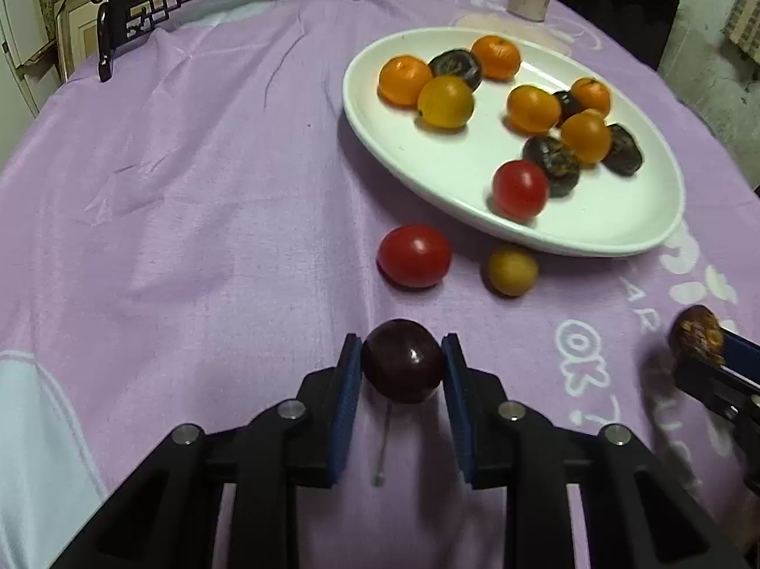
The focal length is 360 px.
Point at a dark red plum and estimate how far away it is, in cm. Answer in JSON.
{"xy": [404, 366], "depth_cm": 10.7}
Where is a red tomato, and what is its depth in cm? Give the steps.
Location: (415, 255)
Opposite edges: (376, 258), (451, 258)
Apparent size = 451 - 376 = 75 px
Actual size ≈ 3.3 cm
Depth = focal length × actual size / apparent size = 360 × 3.3 / 75 = 15.8 cm
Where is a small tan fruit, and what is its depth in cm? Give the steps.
Location: (512, 270)
Opposite edges: (495, 294), (525, 252)
Apparent size = √((525 - 495)² + (294 - 252)²) = 52 px
Actual size ≈ 2.4 cm
Depth = focal length × actual size / apparent size = 360 × 2.4 / 52 = 16.6 cm
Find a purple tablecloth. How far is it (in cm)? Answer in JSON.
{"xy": [196, 176], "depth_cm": 19.0}
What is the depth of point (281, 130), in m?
0.221
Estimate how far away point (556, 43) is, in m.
0.382
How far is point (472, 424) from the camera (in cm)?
7.5
